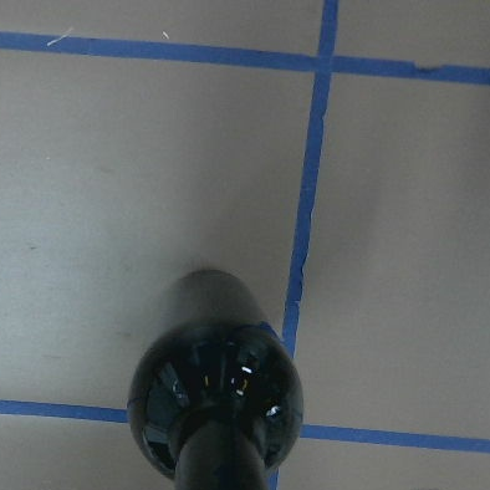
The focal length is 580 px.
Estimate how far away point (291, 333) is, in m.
0.385
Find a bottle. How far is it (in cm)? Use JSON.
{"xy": [214, 404], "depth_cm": 20.7}
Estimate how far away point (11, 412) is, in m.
0.403
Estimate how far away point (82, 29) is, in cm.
34.9
